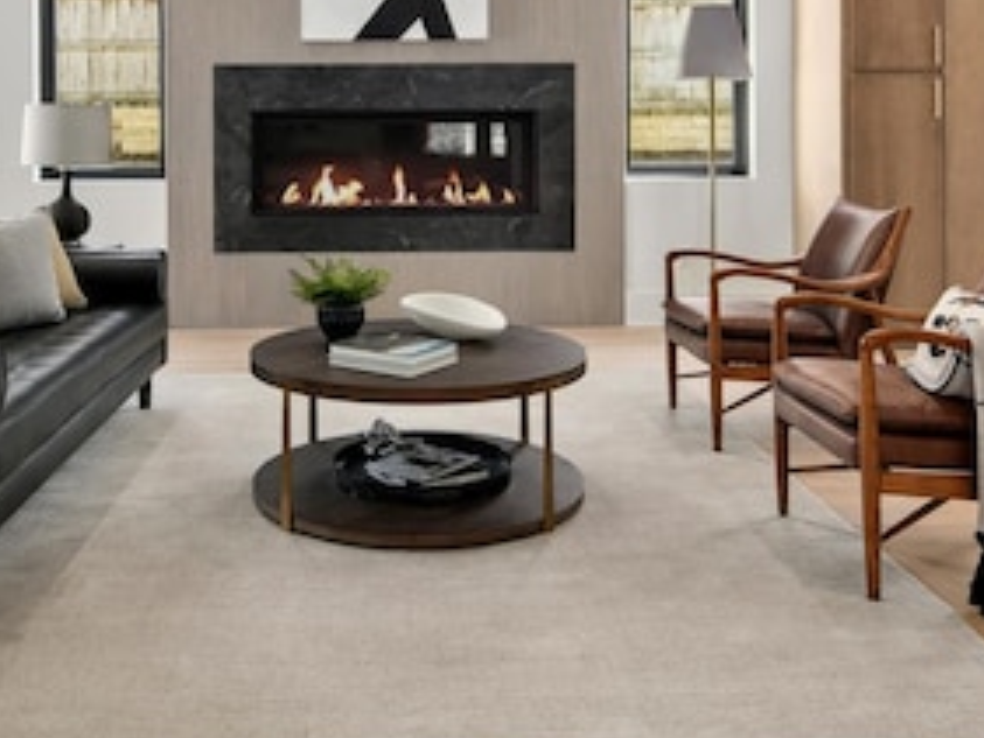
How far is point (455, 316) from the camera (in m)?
3.586
